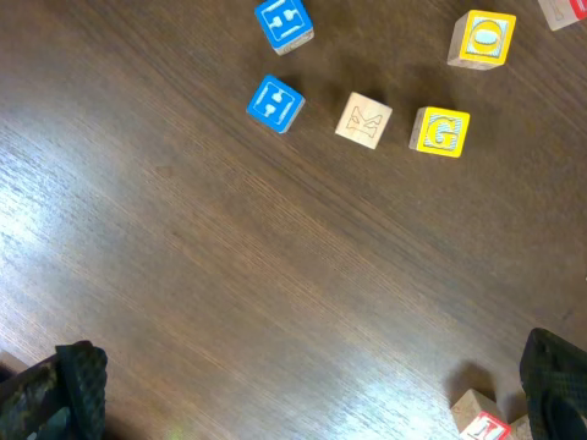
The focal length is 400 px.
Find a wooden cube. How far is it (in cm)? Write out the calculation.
Position in the image: (367, 115)
Edge pixels: (355, 140), (372, 100)
Size in the image = sqrt((372 - 355)^2 + (140 - 100)^2) = 43 px
Real size ≈ 3.0 cm
Depth = focal length * real size / size in the image = 400 * 3.0 / 43 = 27.9 cm
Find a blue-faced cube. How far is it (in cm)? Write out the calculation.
Position in the image: (278, 102)
Edge pixels: (257, 93), (295, 116)
Size in the image = sqrt((295 - 257)^2 + (116 - 93)^2) = 44 px
Real size ≈ 3.2 cm
Depth = focal length * real size / size in the image = 400 * 3.2 / 44 = 29.1 cm
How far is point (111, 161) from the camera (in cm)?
32.9
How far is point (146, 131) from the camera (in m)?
0.321
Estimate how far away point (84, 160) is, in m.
0.330
